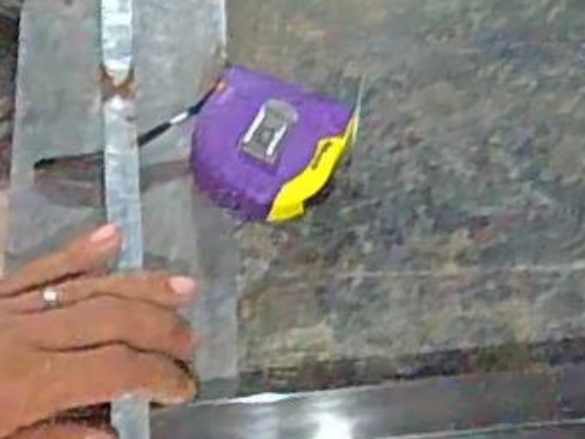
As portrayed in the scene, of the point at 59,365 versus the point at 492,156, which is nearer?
the point at 59,365

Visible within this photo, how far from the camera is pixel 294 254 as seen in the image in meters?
0.504

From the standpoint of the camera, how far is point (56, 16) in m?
0.546

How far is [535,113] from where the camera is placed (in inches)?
21.38

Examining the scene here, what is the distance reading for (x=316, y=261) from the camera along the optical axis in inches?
19.82

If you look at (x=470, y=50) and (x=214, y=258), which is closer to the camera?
(x=214, y=258)

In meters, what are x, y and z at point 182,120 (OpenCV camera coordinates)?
(-0.056, -0.050, 0.509)

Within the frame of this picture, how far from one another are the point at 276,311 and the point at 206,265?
4.2 cm

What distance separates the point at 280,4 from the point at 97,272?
0.195 meters

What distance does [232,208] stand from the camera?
49.7cm

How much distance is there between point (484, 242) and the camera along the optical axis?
0.514 metres

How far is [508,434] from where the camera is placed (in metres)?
0.451

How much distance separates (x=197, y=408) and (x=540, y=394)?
0.154 m

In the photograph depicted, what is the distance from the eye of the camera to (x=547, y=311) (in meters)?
0.502

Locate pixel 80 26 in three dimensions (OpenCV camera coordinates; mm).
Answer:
(-116, -105, 544)

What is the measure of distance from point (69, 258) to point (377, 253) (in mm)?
151

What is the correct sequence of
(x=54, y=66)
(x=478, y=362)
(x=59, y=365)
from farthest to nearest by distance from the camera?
(x=54, y=66) > (x=478, y=362) > (x=59, y=365)

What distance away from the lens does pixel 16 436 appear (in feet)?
1.355

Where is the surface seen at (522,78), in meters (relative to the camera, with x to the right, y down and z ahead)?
(0.125, -0.077, 0.552)

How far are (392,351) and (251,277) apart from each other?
0.077 metres

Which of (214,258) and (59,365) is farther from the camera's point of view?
(214,258)

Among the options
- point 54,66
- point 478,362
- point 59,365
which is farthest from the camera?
point 54,66

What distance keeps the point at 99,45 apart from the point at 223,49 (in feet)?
0.221
